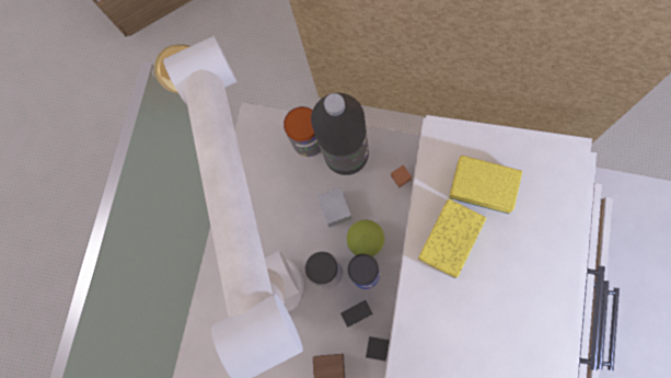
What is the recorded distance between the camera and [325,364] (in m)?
1.22

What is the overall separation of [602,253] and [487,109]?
3.256 feet

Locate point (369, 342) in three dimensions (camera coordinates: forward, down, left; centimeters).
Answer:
(123.3, 27.3, -6.1)

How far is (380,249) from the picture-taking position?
1.26 metres

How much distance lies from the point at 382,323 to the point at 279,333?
48.0 cm

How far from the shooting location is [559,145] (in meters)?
0.95

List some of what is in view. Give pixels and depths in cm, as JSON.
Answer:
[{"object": "bottle", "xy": [340, 133], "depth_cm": 108.7}, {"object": "block", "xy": [377, 348], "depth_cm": 123.0}, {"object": "can", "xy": [363, 271], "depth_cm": 116.2}]

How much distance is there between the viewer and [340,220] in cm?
128.7

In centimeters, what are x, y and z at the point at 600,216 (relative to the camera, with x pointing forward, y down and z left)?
(121.0, 5.0, -47.6)

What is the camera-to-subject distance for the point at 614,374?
122.5 centimetres

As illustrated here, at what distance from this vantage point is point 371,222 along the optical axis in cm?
125.8

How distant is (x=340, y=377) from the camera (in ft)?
3.97

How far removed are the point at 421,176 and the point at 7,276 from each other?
1.83 m

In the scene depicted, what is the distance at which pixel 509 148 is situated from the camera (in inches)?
37.53
